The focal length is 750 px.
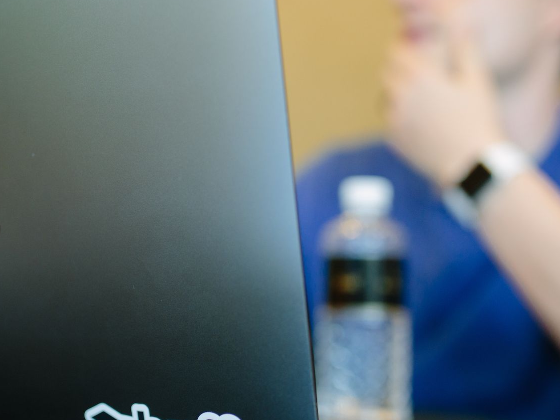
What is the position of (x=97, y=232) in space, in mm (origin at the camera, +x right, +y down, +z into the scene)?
(-108, 13, 438)

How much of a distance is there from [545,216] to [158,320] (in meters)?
0.61

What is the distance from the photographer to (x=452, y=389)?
1.25 metres

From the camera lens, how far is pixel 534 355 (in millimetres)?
1209

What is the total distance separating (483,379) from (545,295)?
0.37m

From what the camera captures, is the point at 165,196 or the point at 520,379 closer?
the point at 165,196

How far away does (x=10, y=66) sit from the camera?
1.52 feet

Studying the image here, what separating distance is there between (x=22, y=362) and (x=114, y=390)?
0.26ft

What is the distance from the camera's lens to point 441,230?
1313mm

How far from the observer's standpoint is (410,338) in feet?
4.26

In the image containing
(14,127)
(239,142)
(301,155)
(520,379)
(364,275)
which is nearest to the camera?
(239,142)

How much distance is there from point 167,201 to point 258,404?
120 mm

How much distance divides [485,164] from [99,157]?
641 millimetres

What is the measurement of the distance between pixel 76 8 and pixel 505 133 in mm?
746

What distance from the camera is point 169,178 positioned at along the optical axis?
41 cm

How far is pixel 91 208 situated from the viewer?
439 millimetres

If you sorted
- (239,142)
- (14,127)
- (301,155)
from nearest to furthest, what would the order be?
1. (239,142)
2. (14,127)
3. (301,155)

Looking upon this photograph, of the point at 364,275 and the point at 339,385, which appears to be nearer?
the point at 364,275

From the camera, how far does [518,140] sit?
4.58ft

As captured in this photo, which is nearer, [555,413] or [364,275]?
[364,275]

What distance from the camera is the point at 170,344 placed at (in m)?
0.42

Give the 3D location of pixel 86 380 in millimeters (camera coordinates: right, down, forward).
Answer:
(-119, 104, 457)

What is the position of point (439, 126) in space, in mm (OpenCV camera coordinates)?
(223, -118, 1045)
